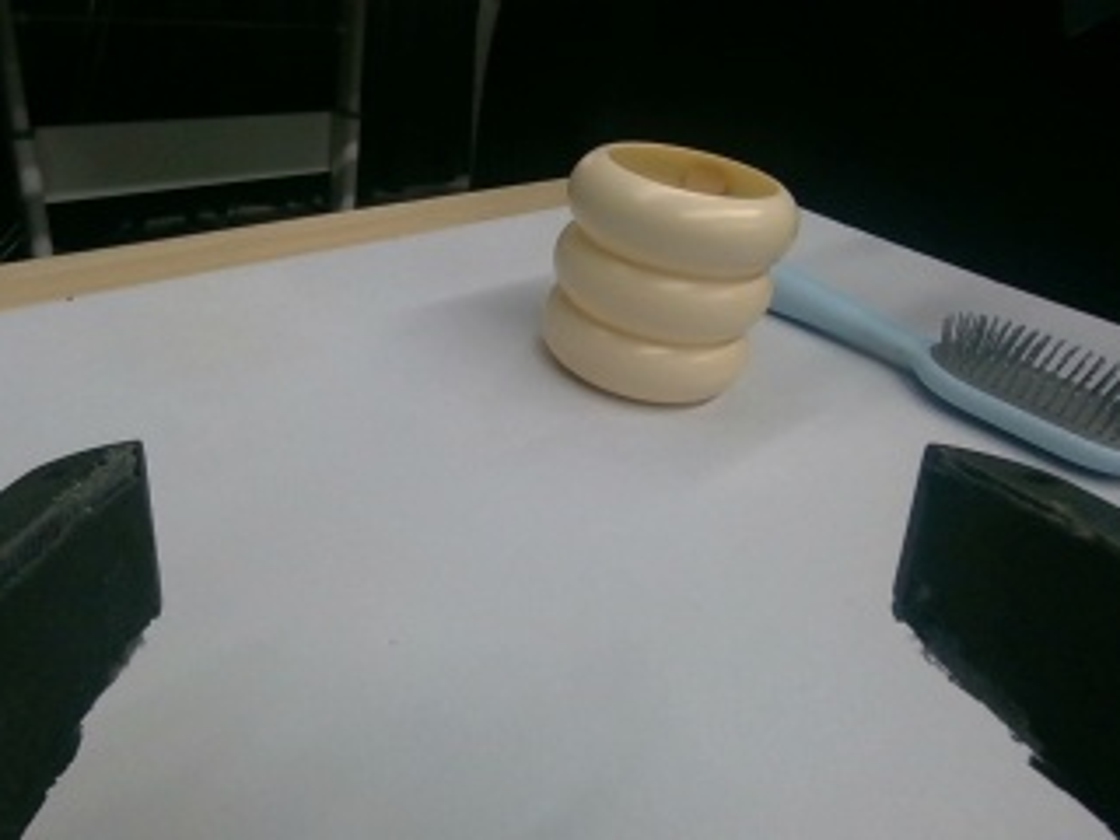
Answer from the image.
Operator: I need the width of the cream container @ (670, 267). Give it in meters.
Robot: Around 0.101 m.
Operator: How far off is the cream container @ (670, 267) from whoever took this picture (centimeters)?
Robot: Around 31.6 cm.
